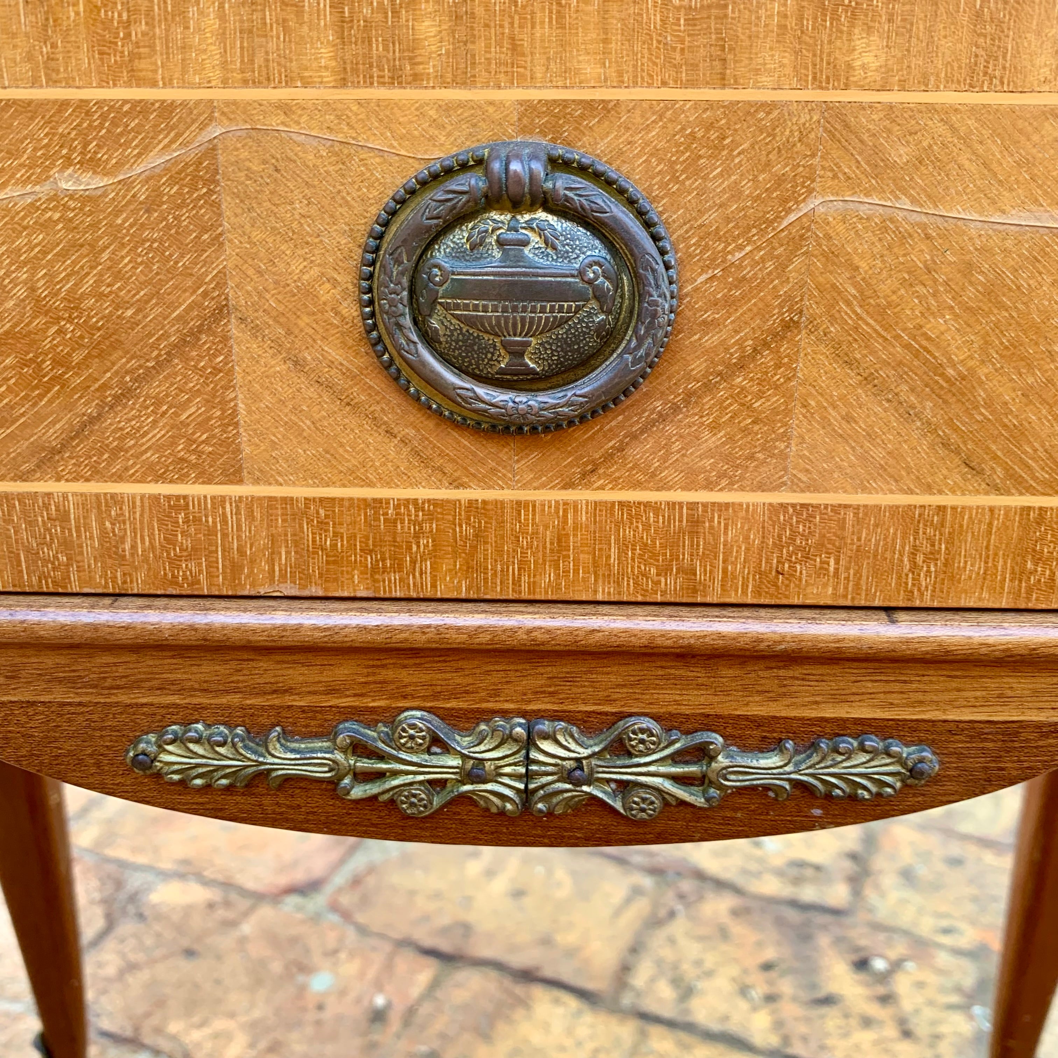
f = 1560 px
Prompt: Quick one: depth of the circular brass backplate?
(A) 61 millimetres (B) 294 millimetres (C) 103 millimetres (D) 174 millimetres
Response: B

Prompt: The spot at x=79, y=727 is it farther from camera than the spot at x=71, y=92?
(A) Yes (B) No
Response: A

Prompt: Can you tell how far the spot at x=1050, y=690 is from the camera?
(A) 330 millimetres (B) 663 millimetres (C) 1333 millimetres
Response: A

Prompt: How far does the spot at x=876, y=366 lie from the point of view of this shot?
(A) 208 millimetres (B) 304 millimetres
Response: B

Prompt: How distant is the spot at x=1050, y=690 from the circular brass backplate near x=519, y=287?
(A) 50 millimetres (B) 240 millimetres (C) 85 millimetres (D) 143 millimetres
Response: D

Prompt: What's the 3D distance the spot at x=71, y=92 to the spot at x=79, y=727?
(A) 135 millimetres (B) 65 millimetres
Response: A

